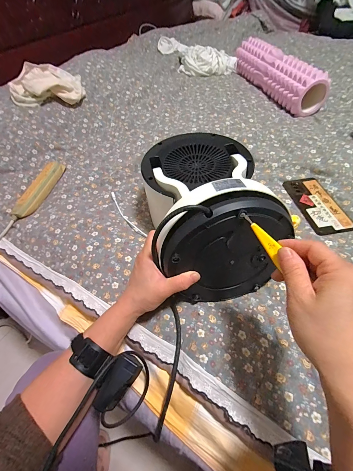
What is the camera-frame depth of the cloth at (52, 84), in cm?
72.0
